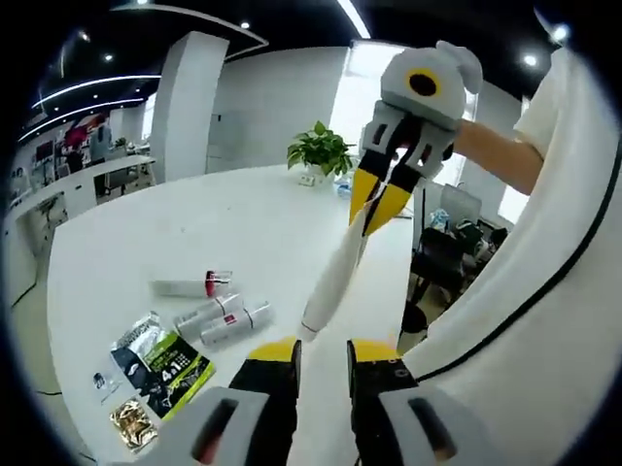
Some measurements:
distance camera to the white tube located at (x=334, y=277): 16.7 centimetres
the potted plant located at (x=321, y=152)/the white table located at (x=195, y=223) closer to camera: the white table
the spot at pixel (x=333, y=413) depth estimate: 19.4 centimetres
distance from camera to the spot at pixel (x=354, y=125): 220.6 centimetres
